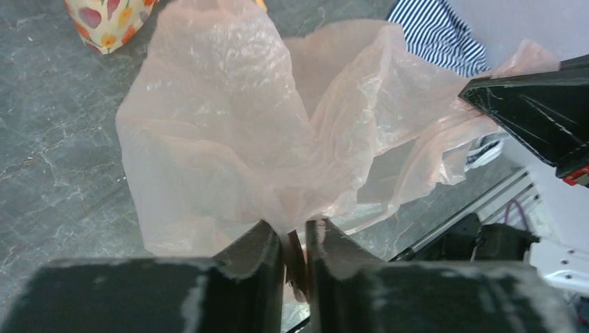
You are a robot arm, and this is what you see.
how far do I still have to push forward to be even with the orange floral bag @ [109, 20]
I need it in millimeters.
252
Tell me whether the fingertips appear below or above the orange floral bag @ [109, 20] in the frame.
below
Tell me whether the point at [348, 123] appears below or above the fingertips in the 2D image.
above
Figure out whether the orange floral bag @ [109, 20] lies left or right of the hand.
left
